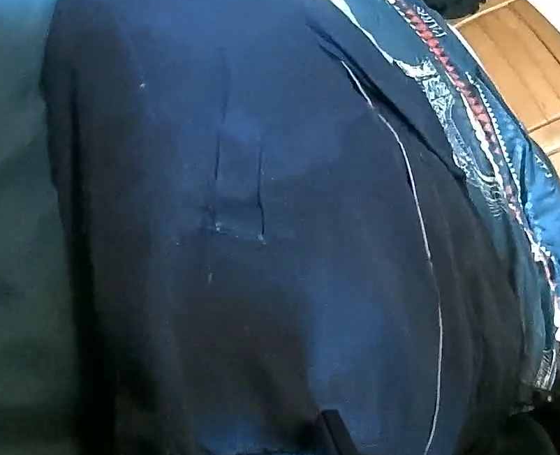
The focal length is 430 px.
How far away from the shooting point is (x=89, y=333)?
0.109 metres

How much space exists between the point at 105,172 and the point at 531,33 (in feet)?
6.073

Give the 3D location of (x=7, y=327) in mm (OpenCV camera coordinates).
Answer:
(-71, 24, 93)

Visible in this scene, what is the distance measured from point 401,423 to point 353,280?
7.4cm

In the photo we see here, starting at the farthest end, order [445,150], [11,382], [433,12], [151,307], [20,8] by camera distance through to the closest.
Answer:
[433,12]
[445,150]
[20,8]
[151,307]
[11,382]

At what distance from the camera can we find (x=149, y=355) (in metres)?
0.107

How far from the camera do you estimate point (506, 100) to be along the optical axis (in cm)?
140.8

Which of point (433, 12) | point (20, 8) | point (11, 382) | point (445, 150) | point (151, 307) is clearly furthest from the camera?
point (433, 12)

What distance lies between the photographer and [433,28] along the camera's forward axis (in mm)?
1215

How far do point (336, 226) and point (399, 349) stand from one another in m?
0.069

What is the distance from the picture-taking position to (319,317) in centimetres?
17.0

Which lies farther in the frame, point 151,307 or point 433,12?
point 433,12

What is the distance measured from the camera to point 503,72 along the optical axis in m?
1.440

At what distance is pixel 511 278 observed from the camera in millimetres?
563

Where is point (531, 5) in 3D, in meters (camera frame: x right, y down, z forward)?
(1.076, -1.001, 1.422)

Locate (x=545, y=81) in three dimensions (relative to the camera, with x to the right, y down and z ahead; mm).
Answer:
(997, -597, 1328)

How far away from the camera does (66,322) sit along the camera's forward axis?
106 mm

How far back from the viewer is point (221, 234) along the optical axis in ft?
0.506

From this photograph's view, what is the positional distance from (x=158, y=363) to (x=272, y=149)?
0.125 metres

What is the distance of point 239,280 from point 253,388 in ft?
0.126

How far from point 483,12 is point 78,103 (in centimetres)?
194.5

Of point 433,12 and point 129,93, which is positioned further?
point 433,12
